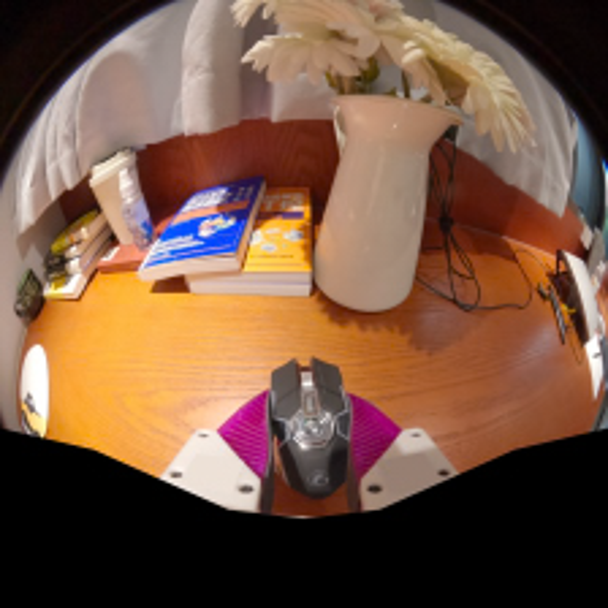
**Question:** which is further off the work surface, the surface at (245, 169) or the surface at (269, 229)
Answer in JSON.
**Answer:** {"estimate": "surface at (245, 169)"}

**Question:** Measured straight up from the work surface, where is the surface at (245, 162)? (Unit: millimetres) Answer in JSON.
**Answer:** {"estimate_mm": 95}

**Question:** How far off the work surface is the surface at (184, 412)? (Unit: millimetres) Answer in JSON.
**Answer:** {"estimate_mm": 0}

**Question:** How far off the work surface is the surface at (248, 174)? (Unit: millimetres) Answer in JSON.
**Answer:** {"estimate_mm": 72}

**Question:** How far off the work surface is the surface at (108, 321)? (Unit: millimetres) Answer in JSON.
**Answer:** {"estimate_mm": 0}

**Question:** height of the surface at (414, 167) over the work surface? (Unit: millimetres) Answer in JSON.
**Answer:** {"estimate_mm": 161}

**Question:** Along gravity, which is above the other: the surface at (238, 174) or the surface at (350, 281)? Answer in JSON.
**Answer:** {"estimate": "surface at (238, 174)"}

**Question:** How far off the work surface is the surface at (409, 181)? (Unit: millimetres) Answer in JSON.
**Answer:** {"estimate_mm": 148}

